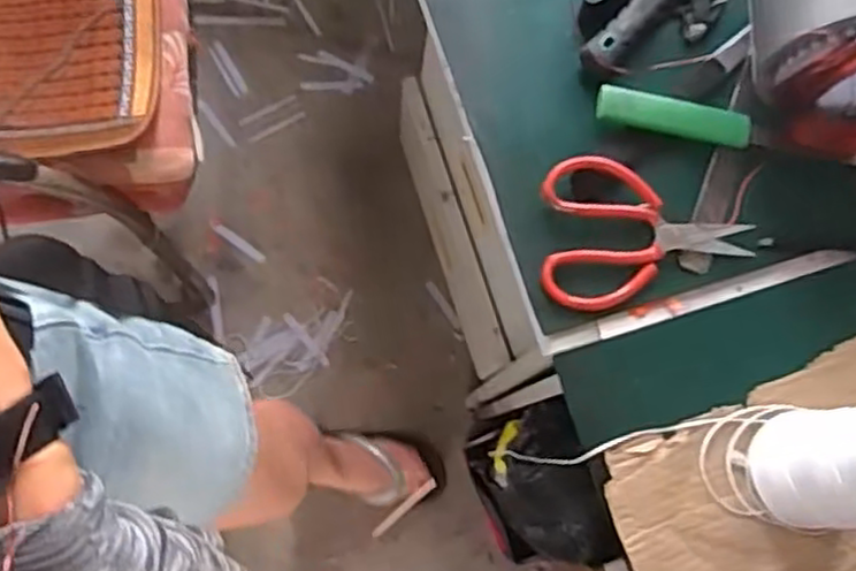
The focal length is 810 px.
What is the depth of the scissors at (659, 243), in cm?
59.0
